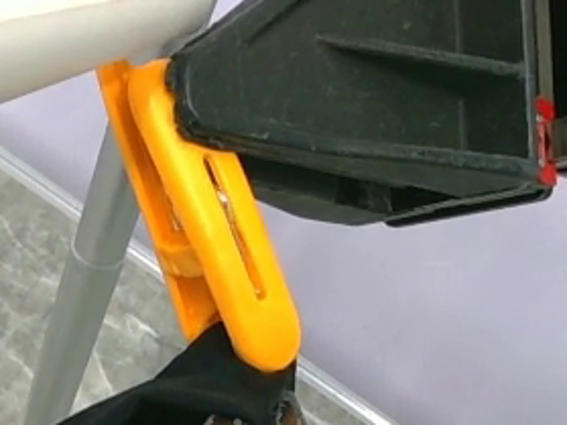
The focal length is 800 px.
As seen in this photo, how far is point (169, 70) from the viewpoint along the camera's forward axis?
0.14 m

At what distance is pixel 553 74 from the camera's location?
18.9 centimetres

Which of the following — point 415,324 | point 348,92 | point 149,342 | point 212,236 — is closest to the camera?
point 212,236

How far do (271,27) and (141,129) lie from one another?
31mm

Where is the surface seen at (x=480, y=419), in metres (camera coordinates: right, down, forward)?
(0.188, 0.197, 0.738)

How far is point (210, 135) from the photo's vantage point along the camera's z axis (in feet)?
0.45

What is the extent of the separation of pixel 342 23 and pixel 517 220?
0.52 m

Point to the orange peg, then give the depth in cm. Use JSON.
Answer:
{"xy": [204, 234], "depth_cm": 13.7}

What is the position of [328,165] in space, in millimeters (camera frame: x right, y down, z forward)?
(9, -9, 155)

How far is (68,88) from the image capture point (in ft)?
2.46

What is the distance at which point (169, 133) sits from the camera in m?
0.14

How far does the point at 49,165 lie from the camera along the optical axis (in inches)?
30.52

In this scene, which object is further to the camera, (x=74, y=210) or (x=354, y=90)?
(x=74, y=210)

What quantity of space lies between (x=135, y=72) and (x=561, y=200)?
54.4 cm

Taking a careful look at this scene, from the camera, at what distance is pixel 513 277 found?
66.6cm

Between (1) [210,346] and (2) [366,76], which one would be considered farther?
(2) [366,76]

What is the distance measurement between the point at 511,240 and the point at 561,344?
107 millimetres

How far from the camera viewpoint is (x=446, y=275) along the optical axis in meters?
0.69
